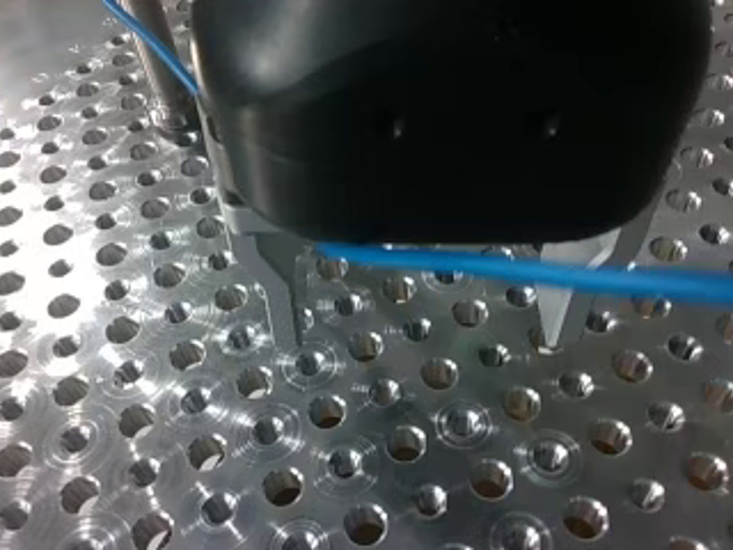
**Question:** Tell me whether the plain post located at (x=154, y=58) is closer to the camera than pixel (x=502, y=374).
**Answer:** no

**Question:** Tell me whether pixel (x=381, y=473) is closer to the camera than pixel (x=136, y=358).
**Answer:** yes

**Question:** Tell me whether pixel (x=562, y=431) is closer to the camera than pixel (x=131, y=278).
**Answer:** yes

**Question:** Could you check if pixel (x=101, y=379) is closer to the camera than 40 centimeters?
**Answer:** yes

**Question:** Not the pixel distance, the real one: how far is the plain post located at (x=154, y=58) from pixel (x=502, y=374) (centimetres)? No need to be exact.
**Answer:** 14

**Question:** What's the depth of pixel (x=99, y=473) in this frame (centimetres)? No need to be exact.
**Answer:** 16

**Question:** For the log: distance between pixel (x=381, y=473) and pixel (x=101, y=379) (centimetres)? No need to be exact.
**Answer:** 7

